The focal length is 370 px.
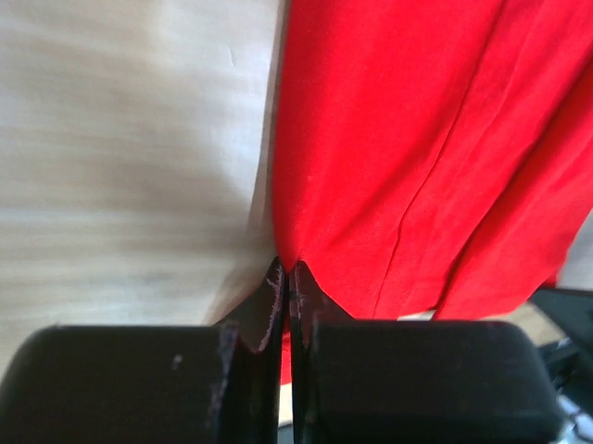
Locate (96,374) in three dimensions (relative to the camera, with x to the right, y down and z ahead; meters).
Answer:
(-0.017, 0.013, 0.031)

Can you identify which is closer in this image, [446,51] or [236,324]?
[236,324]

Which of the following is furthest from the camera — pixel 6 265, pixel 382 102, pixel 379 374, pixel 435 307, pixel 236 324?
pixel 435 307

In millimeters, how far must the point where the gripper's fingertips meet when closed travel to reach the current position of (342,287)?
29

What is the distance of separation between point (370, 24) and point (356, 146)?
0.04 meters

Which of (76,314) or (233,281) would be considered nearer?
(76,314)

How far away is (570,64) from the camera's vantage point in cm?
16.4

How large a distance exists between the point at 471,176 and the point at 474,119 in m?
0.03

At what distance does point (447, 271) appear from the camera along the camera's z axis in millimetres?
201

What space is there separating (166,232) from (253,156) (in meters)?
0.04

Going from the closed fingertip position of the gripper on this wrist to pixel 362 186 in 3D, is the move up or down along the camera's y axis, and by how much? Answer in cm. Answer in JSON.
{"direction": "up", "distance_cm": 3.3}

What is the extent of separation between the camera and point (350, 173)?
0.450ft

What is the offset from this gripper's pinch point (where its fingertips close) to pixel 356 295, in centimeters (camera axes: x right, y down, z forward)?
(3.1, 1.5, 2.1)

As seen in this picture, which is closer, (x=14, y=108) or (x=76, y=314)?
(x=14, y=108)

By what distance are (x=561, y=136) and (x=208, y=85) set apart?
172 mm

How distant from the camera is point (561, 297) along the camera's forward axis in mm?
254

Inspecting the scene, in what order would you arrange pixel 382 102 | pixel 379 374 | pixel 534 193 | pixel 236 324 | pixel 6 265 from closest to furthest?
1. pixel 379 374
2. pixel 236 324
3. pixel 6 265
4. pixel 382 102
5. pixel 534 193

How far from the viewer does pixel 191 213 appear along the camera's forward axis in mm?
122

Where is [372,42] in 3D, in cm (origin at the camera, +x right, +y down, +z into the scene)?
(2.4, -5.8, 11.6)

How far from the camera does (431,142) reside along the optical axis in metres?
0.15

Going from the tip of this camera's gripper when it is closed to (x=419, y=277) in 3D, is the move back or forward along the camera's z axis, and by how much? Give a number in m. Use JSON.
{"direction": "forward", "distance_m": 0.041}

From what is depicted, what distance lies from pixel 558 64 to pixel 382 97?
0.313 feet

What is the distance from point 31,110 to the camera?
89 mm

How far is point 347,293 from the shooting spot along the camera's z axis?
0.17 m

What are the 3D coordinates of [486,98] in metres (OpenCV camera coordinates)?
(0.079, -0.053, 0.151)

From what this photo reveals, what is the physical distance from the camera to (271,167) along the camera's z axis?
0.418ft
